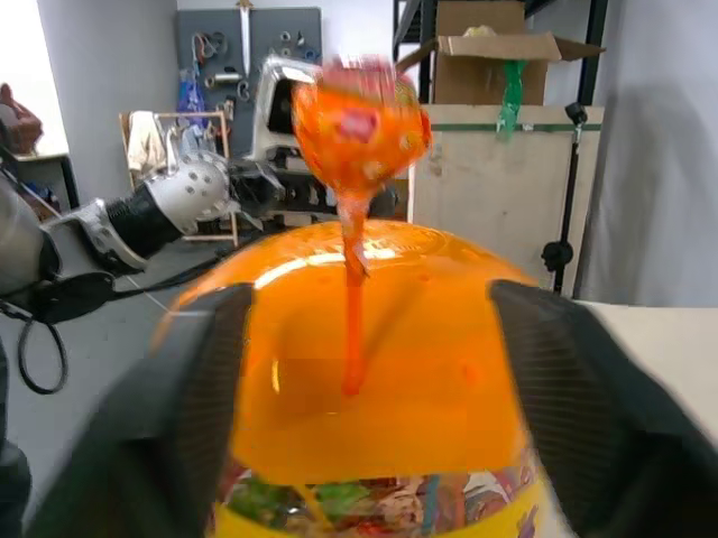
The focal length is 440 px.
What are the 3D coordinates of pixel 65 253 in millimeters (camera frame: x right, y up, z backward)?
(-226, 12, -345)

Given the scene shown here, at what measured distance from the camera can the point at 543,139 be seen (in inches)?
38.22

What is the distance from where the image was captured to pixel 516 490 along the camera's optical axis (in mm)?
122

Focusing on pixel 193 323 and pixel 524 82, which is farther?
pixel 524 82

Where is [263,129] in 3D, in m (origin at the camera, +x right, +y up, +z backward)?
(-0.059, 0.092, -0.291)

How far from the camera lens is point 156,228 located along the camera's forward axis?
14.17 inches

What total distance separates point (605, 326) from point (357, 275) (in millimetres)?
50

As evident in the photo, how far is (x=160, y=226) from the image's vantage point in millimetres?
359

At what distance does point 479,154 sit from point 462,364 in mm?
947

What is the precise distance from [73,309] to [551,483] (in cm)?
39.7

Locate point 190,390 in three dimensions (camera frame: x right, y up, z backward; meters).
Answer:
(-0.023, -0.018, -0.063)

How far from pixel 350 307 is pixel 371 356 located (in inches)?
0.56

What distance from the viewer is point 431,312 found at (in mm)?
114

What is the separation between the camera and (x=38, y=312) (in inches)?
13.79

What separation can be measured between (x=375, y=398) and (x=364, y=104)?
6.8cm

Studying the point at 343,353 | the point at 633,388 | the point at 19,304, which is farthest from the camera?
the point at 19,304

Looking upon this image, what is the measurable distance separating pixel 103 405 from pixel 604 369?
0.073m

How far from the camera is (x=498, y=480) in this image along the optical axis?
11.8cm

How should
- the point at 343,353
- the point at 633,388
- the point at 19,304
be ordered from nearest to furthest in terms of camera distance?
the point at 633,388, the point at 343,353, the point at 19,304

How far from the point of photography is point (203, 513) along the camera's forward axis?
0.222ft

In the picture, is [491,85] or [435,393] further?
[491,85]

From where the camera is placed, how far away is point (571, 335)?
0.232ft
